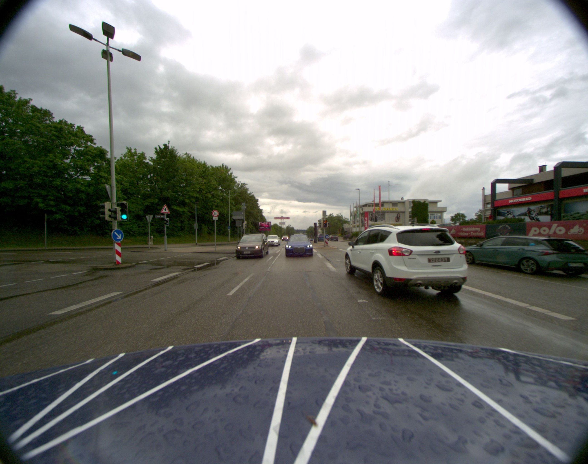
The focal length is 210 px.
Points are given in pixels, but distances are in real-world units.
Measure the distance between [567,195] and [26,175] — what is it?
54675 mm

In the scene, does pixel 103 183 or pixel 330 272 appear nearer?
pixel 330 272

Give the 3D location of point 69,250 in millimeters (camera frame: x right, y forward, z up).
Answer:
(-20044, 18387, -1472)

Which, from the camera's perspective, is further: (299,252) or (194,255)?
(194,255)

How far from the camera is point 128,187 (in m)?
28.3

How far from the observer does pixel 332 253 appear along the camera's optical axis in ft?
54.1

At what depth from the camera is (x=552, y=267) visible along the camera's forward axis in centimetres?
689

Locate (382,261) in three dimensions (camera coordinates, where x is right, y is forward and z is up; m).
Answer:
(2.00, 4.74, -0.61)

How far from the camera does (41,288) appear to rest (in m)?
6.69

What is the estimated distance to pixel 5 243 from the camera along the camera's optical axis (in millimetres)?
19844

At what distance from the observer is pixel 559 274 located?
6.67 metres

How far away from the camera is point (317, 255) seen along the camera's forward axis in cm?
1464

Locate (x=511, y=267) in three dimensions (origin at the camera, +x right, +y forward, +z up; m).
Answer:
(8.50, 8.11, -1.30)

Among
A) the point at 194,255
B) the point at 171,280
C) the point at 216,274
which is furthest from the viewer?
the point at 194,255

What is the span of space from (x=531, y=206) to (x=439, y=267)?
34881mm

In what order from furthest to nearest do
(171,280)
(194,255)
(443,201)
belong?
(443,201) > (194,255) > (171,280)

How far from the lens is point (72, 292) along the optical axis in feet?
20.6

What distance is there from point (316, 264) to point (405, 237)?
6593 mm

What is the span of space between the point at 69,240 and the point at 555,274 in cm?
3806

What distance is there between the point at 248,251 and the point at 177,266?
153 inches

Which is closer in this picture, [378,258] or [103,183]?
[378,258]

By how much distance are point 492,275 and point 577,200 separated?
26807 mm

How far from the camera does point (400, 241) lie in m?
4.48
